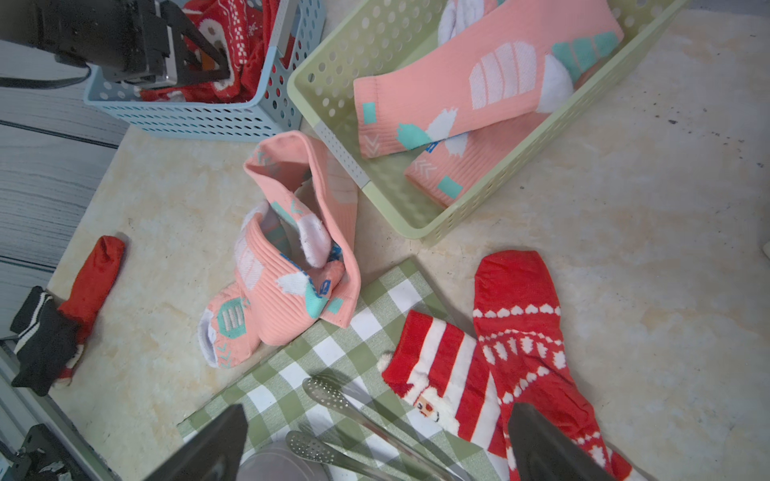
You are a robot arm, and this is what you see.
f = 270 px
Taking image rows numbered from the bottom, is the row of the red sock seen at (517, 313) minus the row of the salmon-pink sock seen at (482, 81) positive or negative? negative
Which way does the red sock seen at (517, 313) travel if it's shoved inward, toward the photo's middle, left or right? left
